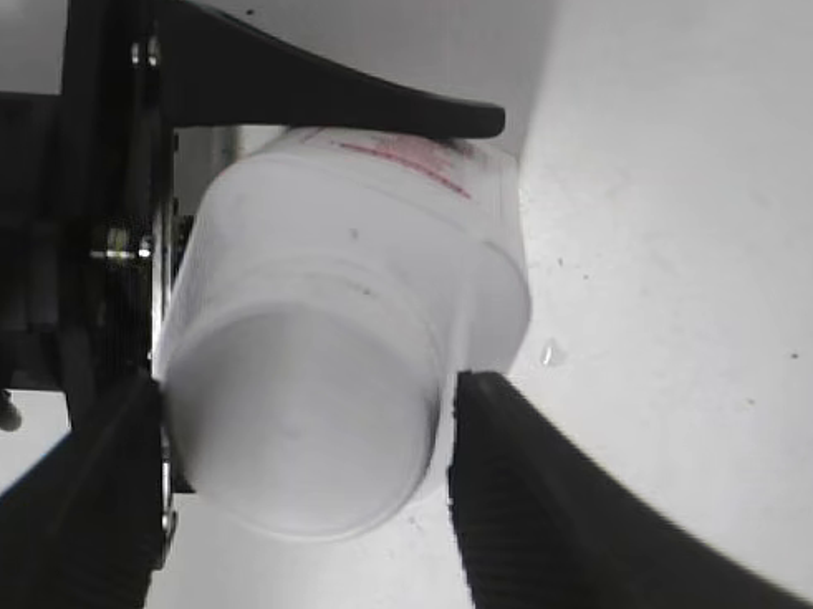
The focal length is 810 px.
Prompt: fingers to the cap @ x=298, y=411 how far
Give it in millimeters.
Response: roughly 16 millimeters

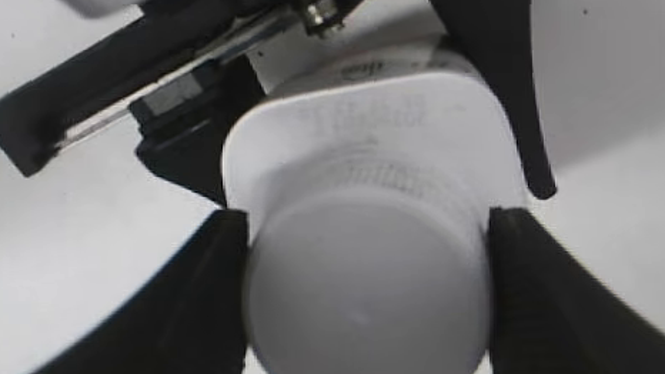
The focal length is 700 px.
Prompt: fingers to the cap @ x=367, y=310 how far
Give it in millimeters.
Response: roughly 20 millimeters

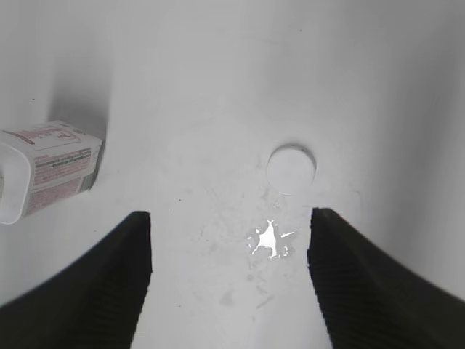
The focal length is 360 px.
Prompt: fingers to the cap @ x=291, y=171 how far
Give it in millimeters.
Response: roughly 179 millimeters

